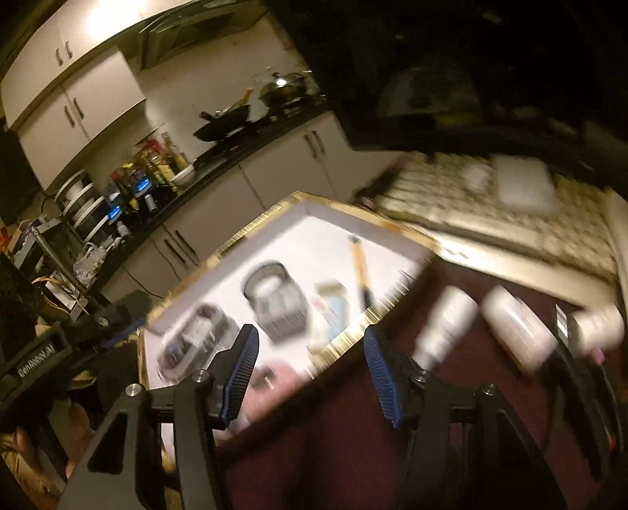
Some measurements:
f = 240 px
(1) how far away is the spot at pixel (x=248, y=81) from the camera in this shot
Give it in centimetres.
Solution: 113.1 cm from the camera.
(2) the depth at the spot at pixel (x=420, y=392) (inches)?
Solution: I'd estimate 2.7 in.
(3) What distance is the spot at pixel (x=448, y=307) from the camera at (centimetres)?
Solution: The spot at pixel (x=448, y=307) sits about 15.8 cm away.
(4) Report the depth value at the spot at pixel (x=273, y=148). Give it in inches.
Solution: It's 37.3 in away.
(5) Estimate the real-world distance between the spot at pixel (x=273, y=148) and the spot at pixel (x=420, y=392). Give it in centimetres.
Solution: Roughly 105.3 cm.
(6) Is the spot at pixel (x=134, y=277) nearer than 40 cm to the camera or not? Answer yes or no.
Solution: No.
